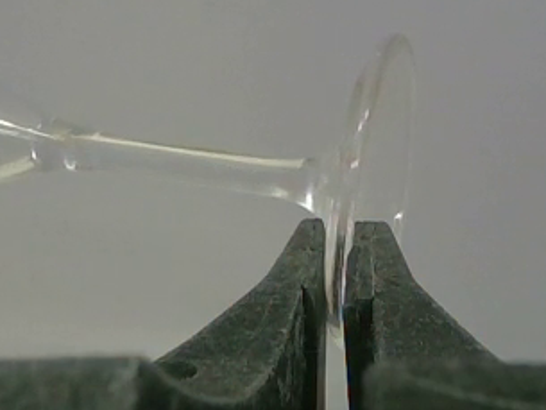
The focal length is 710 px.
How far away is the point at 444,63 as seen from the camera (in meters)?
0.41

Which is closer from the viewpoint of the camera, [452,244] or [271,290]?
[271,290]

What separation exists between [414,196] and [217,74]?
16.2 cm

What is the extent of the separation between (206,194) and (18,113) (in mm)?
123

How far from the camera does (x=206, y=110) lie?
42.9 cm

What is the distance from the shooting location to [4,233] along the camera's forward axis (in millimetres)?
497

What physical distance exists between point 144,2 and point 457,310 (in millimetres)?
351

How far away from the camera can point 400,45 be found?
39.6 centimetres

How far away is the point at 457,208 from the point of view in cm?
48.9

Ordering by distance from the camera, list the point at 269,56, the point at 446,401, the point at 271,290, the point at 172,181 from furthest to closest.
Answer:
1. the point at 172,181
2. the point at 269,56
3. the point at 271,290
4. the point at 446,401

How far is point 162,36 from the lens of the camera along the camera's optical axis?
15.47 inches

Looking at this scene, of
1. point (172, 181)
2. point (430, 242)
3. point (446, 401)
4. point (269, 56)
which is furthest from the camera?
point (430, 242)

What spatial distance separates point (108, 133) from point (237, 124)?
7.7cm

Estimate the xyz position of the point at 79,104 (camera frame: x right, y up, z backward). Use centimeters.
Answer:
(-11.1, 5.9, -42.5)

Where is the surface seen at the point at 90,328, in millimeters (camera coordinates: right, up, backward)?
(-136, -92, -570)

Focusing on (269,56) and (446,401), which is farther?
(269,56)

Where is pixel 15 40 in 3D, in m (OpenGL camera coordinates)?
(-0.137, 0.089, -0.395)

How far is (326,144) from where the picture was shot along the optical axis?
1.466 feet

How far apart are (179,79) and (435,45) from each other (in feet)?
0.49

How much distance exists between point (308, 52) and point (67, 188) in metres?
0.18

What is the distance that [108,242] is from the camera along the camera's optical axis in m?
0.51

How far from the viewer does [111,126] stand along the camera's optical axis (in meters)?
0.44
